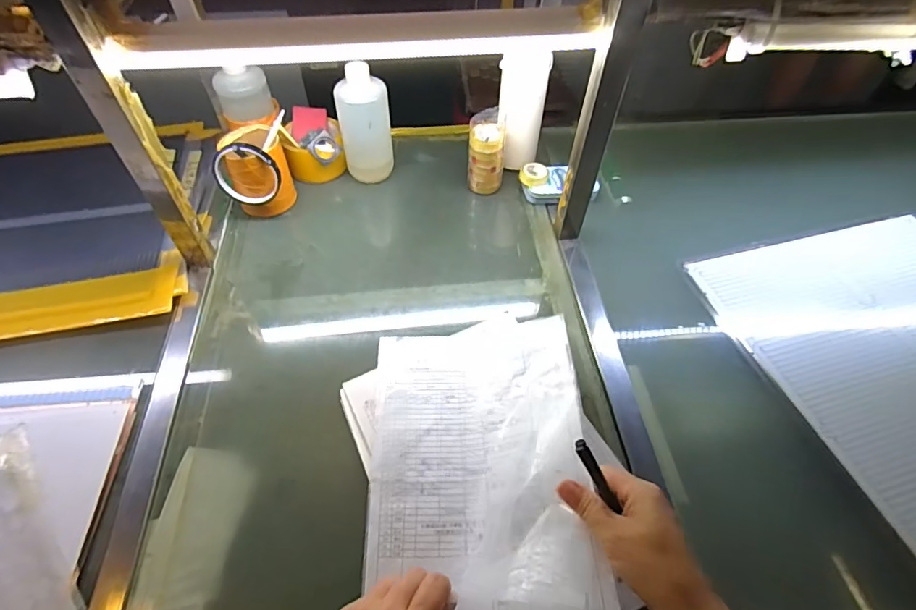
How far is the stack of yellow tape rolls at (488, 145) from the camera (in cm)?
72.4
